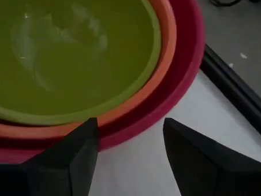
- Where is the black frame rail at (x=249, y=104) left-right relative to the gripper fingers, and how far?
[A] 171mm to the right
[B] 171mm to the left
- A
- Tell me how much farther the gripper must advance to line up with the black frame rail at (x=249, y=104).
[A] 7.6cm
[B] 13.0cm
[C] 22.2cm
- B
